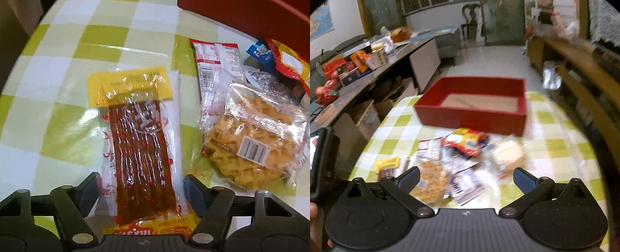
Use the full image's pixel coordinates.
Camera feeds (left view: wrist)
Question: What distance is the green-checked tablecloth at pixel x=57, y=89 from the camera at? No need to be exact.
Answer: The image puts the green-checked tablecloth at pixel x=57, y=89 at a depth of 196 mm.

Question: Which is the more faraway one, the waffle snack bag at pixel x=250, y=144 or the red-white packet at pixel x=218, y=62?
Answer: Checking the waffle snack bag at pixel x=250, y=144 against the red-white packet at pixel x=218, y=62, the farther from the camera turns out to be the red-white packet.

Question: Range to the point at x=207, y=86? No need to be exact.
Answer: The distance between the lens and the point at x=207, y=86 is 201 mm.

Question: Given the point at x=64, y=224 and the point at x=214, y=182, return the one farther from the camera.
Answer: Checking the point at x=64, y=224 against the point at x=214, y=182, the farther from the camera turns out to be the point at x=214, y=182.

